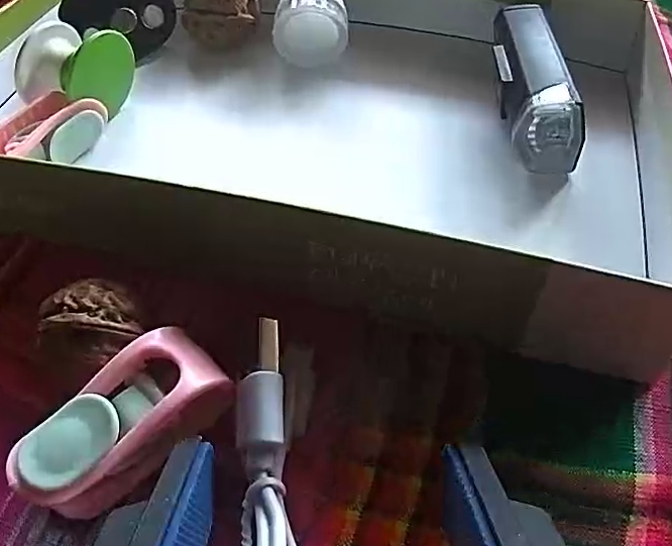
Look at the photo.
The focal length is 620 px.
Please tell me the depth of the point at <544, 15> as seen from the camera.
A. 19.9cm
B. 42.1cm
A
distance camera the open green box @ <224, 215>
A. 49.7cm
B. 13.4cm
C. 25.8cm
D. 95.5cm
B
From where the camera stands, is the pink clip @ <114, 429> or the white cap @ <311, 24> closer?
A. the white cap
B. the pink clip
B
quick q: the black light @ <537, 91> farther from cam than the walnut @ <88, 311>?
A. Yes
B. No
A
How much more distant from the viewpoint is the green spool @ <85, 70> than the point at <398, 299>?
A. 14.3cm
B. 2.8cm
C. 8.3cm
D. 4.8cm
D
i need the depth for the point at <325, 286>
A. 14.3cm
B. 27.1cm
A
